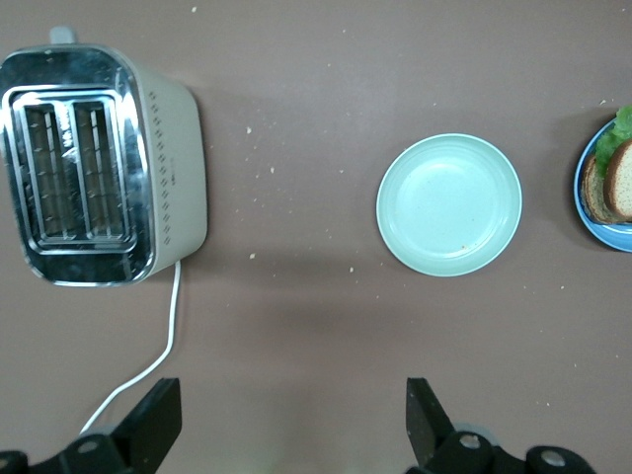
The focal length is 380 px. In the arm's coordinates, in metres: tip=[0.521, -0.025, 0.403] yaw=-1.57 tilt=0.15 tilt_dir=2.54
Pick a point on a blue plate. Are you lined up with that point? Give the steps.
Blue plate: pixel (448, 197)
Going straight down, the gripper lands at: (335, 225)
Error right in the image ≈ 0.160 m
Error up in the image ≈ 0.040 m
Image right, in the arm's axes = (cos(yaw), sin(yaw)) = (cos(-1.57), sin(-1.57)) = (0.001, -1.000)
Image up, in the arm's axes = (-sin(yaw), cos(yaw)) = (1.000, 0.001)
Move = error right * image right + error up * image up = 0.160 * (0.001, -1.000) + 0.040 * (1.000, 0.001) = (0.040, -0.160) m
Goal = tip + move = (0.521, -0.025) + (0.040, -0.160) = (0.561, -0.185) m
Distance to move = sqrt(0.040^2 + (-0.160)^2) = 0.165 m
Lined up (within 0.02 m)? 0.165 >= 0.02, so no
